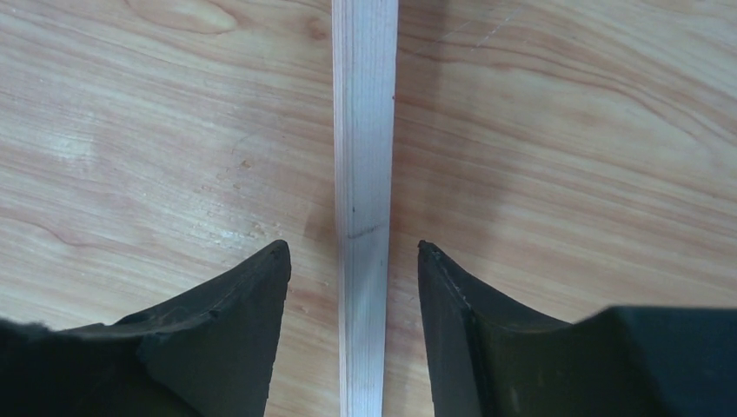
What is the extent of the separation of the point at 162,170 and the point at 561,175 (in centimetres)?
16.7

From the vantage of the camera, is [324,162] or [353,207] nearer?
[353,207]

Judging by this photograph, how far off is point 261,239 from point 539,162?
122mm

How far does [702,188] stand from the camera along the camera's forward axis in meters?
0.148

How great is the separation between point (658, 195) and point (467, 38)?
0.100 meters

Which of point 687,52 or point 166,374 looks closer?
point 166,374

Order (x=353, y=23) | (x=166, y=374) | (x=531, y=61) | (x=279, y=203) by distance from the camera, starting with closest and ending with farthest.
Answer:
1. (x=166, y=374)
2. (x=353, y=23)
3. (x=531, y=61)
4. (x=279, y=203)

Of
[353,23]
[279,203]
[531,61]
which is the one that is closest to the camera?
[353,23]

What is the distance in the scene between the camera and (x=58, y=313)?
7.24 inches

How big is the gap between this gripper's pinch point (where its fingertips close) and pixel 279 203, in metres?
0.038

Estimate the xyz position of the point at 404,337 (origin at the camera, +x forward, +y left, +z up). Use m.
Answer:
(0.175, -0.019, -0.062)

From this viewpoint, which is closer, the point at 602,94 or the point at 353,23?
the point at 353,23

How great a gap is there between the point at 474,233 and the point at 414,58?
7.5 cm

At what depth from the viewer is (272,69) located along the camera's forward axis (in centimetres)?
14.5

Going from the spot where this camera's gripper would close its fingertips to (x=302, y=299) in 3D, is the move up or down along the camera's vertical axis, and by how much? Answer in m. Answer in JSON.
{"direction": "down", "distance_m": 0.025}

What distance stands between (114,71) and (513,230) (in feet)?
0.579

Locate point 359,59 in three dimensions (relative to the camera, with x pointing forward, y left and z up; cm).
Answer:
(11.9, 0.2, 4.7)

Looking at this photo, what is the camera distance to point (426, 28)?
0.452 feet

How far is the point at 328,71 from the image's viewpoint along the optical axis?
14.4 centimetres

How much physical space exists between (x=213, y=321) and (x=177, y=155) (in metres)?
0.103

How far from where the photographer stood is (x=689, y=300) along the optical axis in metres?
0.161

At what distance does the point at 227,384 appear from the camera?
0.085 metres

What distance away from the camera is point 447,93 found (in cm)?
14.4

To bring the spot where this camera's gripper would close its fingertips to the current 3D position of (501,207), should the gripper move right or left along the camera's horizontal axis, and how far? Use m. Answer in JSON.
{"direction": "right", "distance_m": 0.063}

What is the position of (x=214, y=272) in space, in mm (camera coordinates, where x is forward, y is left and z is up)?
(172, 70, -31)

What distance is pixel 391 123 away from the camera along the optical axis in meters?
0.130

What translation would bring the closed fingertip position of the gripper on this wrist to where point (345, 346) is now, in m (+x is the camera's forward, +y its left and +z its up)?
(0.004, 0.002, -0.040)
